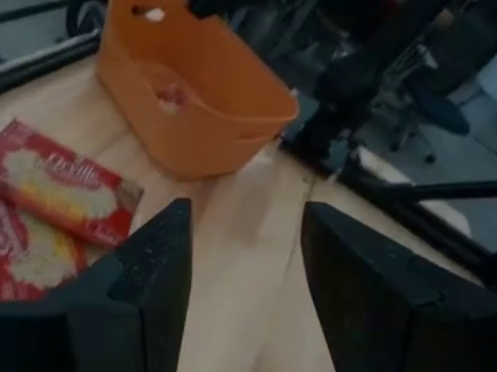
Is the pointing axis of your fingers within 4.6 centimetres of the orange bin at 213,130? no
With respect to the gripper, is the red popcorn bag at 14,161 located on the left or on the right? left
What's the depth to the red popcorn bag at 14,161? A rough figure will do. Spell it out. forty-one centimetres
